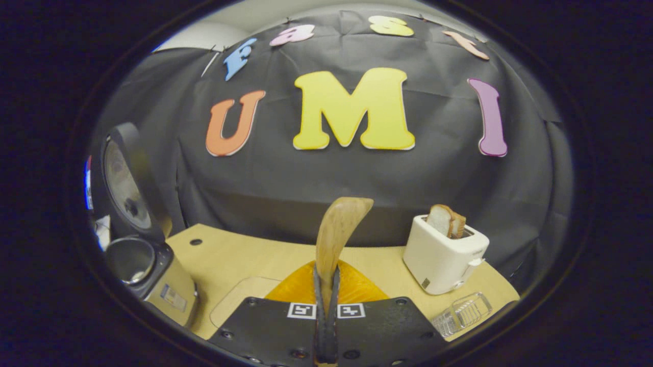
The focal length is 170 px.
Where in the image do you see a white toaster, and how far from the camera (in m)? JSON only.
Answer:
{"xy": [443, 260], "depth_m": 0.242}

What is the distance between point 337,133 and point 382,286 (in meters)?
0.473

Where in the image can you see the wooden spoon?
(339, 229)

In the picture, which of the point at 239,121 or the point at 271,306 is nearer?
the point at 271,306

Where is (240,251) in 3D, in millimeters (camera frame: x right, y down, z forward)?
(-276, 196, 483)

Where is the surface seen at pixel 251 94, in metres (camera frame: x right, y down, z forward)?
(-0.296, -0.486, 0.517)

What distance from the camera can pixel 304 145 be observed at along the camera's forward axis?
0.488 metres

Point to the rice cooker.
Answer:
[153, 278]

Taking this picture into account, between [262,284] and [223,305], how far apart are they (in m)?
0.123

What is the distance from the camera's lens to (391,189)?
17.42 inches

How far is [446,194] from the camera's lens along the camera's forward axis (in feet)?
1.301

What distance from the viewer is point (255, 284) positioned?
33.1 centimetres

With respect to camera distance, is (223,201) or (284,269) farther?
(223,201)

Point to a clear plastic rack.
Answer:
(461, 313)

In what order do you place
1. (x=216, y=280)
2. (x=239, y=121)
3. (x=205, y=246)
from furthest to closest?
(x=239, y=121) > (x=205, y=246) > (x=216, y=280)

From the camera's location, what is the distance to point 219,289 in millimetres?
283

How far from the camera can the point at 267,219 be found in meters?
0.595

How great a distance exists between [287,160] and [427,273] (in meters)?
0.527

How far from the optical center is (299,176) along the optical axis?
51.3 centimetres

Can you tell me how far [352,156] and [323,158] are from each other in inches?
3.43

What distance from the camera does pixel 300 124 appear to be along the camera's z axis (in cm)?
48.0
